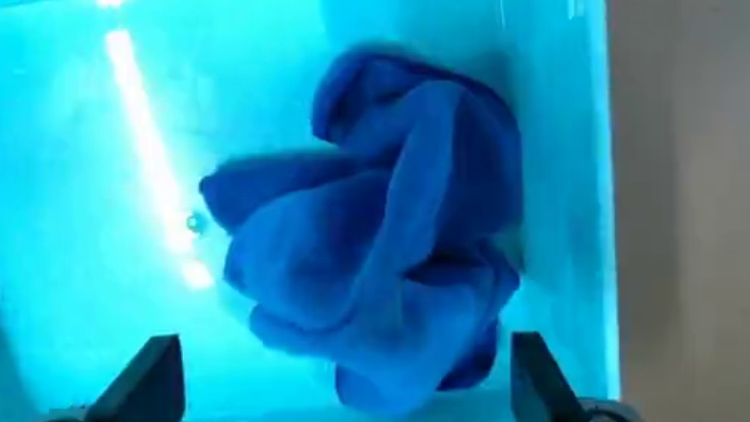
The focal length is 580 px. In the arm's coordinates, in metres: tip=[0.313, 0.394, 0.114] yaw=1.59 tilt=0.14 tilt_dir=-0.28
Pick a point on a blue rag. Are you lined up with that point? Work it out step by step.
Blue rag: pixel (367, 260)
Going straight down, the gripper lands at: (367, 244)
Gap right in the picture ≈ 0.000 m
Gap up in the picture ≈ -0.005 m
Picture right, in the arm's axes = (cos(yaw), sin(yaw)) = (cos(1.59), sin(1.59)) = (-0.019, 1.000)
Picture up, in the arm's axes = (-sin(yaw), cos(yaw)) = (-1.000, -0.019)
Move = gap right × picture right + gap up × picture up = 0.000 × (-0.019, 1.000) + (-0.005) × (-1.000, -0.019) = (0.005, 0.000) m
New position = tip + move = (0.313, 0.394) + (0.005, 0.000) = (0.318, 0.394) m
Distance to move = √(0.005² + 0.000²) = 0.005 m
Lined up (within 0.02 m)? 0.005 < 0.02, so yes
